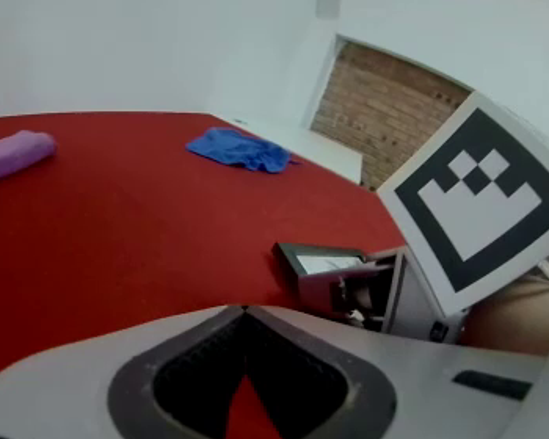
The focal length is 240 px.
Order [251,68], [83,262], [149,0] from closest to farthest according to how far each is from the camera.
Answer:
1. [83,262]
2. [149,0]
3. [251,68]

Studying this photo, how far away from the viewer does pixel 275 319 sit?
9.8cm

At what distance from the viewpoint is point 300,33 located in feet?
3.73

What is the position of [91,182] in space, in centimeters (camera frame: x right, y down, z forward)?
(-22.7, -4.2, 24.2)

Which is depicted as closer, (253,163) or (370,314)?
(370,314)

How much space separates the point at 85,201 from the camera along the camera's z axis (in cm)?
21.5

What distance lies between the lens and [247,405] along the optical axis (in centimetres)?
13.5

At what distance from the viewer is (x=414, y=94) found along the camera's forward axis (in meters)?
1.36

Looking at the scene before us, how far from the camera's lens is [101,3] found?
292 mm

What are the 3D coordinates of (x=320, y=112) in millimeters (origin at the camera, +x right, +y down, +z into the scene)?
(355, -783, 1636)

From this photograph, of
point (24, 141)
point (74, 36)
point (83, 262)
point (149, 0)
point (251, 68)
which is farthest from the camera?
point (251, 68)

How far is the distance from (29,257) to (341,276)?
240 millimetres

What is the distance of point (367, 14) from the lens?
1.14 meters

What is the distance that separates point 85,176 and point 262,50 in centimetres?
100.1

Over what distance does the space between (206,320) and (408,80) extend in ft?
6.01

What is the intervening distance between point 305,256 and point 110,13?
0.62 meters

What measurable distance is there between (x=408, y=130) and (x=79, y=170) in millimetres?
1779

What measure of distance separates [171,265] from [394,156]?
171.6 centimetres

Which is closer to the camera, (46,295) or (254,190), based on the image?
(46,295)

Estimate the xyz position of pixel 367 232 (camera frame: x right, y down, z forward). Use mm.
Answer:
(177, 27, 443)

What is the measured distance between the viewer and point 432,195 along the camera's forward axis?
0.09 metres

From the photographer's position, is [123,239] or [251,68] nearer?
[123,239]

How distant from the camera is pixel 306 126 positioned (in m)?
1.63
